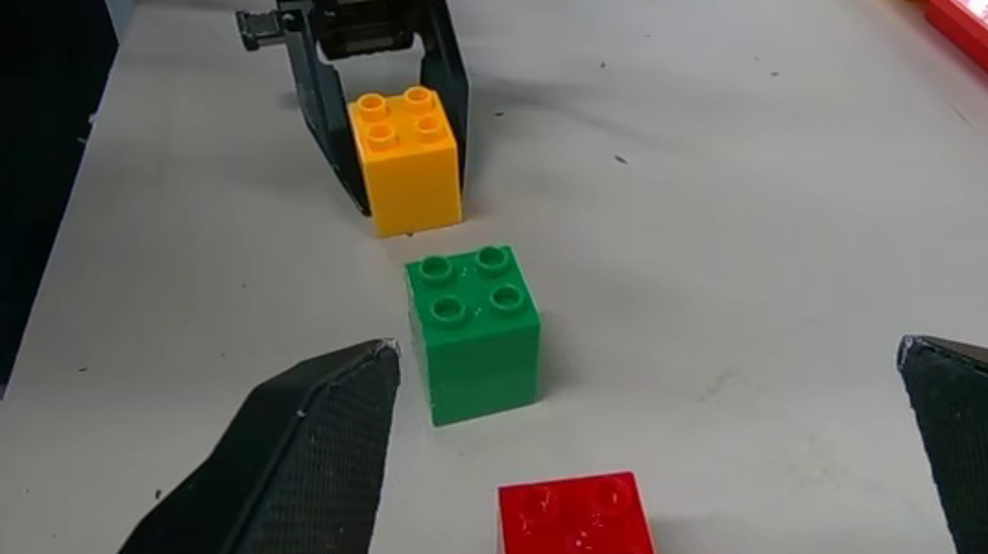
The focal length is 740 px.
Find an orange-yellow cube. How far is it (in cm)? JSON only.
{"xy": [403, 135], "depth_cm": 24.1}
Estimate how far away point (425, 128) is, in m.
0.244
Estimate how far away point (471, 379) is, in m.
0.198
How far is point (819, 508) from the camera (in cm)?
20.0
